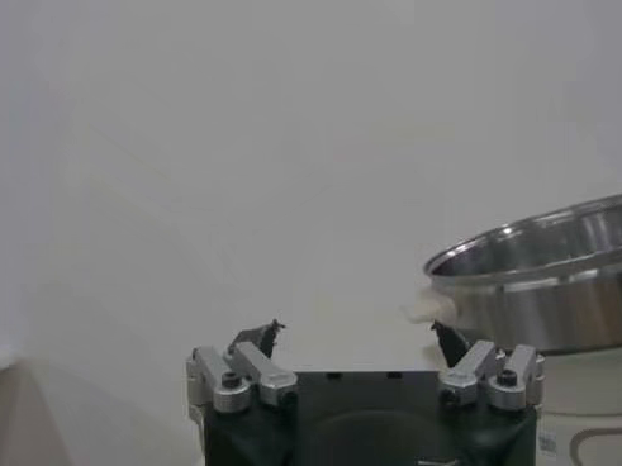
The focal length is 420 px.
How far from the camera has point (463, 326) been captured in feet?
1.217

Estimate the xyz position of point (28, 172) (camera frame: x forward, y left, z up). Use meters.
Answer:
(0.595, 0.390, 0.083)

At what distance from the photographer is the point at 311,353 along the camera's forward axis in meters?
0.622

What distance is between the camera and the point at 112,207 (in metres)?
0.599

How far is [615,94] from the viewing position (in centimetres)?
57.5

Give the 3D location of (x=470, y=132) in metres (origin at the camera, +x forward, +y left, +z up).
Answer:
(0.583, -0.228, 0.144)

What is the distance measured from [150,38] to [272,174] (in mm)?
245

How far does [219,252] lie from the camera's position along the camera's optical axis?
60.5 cm

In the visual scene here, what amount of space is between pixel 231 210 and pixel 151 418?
0.331 metres

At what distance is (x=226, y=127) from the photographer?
58.8 cm

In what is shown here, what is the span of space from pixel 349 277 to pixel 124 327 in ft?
1.087

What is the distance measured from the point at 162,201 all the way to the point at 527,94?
539 mm

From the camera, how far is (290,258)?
0.606m

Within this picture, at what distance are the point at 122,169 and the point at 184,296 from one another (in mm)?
199

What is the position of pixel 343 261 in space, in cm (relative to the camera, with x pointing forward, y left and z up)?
(60.6, -4.9, -4.1)

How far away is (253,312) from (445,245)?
11.68 inches

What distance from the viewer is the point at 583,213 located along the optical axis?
49.7 cm

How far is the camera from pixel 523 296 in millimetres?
310
